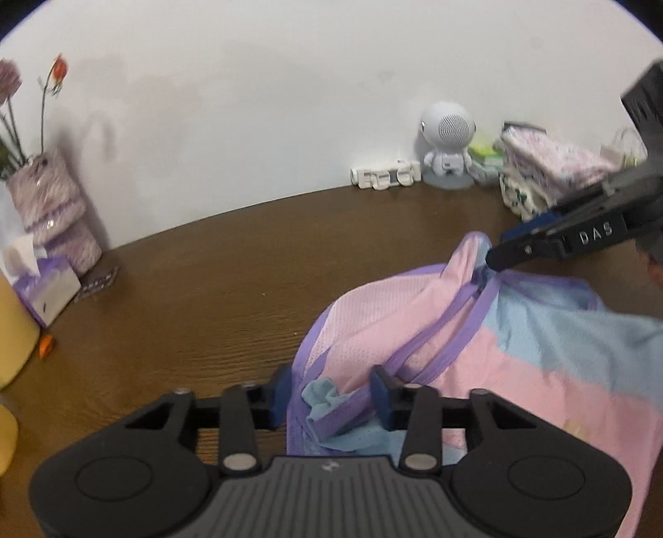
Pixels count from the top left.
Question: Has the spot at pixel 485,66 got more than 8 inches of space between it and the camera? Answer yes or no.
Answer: Yes

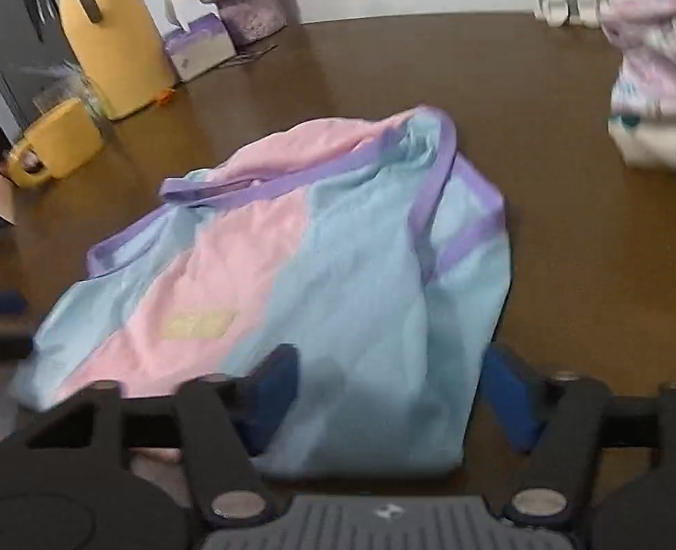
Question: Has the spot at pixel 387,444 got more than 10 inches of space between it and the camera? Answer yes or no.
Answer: No

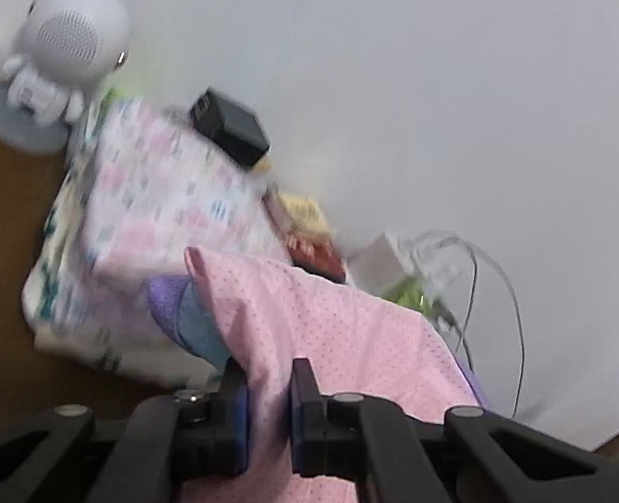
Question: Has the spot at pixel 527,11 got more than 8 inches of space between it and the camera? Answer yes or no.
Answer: Yes

